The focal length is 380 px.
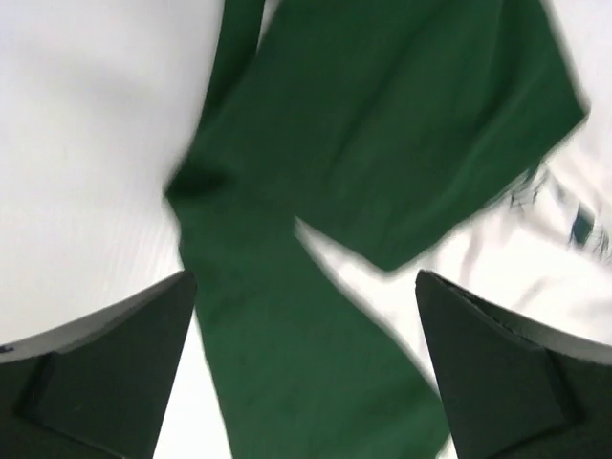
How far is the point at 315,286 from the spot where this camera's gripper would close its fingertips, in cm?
13.6

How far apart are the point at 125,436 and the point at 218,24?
0.218 metres

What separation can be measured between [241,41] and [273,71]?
25mm

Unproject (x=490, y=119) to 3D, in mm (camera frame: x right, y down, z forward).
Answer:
(126, -81, 258)

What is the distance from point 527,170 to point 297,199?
0.175 meters

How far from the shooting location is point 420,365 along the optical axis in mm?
324

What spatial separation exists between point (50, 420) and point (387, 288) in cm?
25.2

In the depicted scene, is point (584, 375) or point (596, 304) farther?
point (596, 304)

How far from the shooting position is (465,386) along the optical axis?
103mm

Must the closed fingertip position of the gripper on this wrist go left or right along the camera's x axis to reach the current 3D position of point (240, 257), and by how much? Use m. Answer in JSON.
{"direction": "left", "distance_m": 0.046}

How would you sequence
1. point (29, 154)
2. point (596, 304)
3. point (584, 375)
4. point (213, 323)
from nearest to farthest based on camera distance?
point (584, 375)
point (29, 154)
point (213, 323)
point (596, 304)

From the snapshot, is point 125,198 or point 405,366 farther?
point 405,366

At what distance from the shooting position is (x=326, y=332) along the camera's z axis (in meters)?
0.297

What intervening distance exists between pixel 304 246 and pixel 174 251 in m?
0.091

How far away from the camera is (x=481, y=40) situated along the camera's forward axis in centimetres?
24.2

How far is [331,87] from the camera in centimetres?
23.7

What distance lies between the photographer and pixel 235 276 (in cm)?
27.0

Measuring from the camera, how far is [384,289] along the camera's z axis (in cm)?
29.4

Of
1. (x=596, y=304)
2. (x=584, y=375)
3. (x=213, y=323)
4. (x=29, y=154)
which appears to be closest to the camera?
(x=584, y=375)

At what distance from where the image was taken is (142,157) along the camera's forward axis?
9.41 inches

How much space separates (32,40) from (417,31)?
22.8 centimetres

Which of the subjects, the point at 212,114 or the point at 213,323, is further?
the point at 213,323

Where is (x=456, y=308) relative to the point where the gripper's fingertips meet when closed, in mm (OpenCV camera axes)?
(45, 4, -40)

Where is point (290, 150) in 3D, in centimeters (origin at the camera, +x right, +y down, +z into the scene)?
(-1.2, -5.5, 24.5)

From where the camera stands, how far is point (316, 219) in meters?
0.265

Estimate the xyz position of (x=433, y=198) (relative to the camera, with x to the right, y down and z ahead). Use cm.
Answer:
(9.1, -2.7, 27.3)

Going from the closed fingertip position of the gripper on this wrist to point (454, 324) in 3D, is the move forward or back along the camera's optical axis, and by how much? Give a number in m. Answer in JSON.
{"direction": "back", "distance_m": 0.039}
